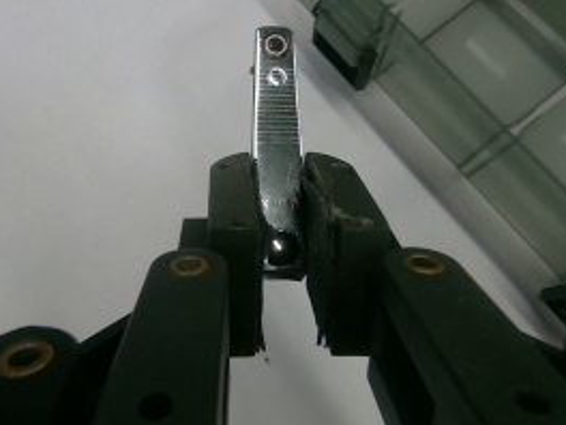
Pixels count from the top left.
Q1. How far are point x=61, y=84 and point x=487, y=50 from each other (millimetres)? A rough figure will do. Leave out the unit.
A1. 164

Q2. How far away does point x=56, y=344 sit from the point where this was shot (millimetres)? A rough figure will do. Leave out the unit.
A2. 58

Q3. Which is closest to the camera between point x=500, y=28 and point x=215, y=267?
A3. point x=215, y=267

Q4. How far off is point x=215, y=267 from point x=56, y=344 (millimetres)? A rough figure will do. Leave out the unit.
A4. 25

Q5. Say whether point x=61, y=84 sits closer to the lens than point x=256, y=286 does. Return a boolean.
A5. False

Q6. Quick one: depth of point x=487, y=50 (millimetres)? A rough figure will do. Leave out the unit.
A6. 177

Q7. Guess how far point x=359, y=342 is from the lens. (Unit: millimetres) A rough figure will do. Leave out the unit.
A7. 82

Q8. Please give distance of point x=256, y=286 from point x=359, y=342. (Unit: millimetres) A rough figure will do. Leave out the unit.
A8. 21

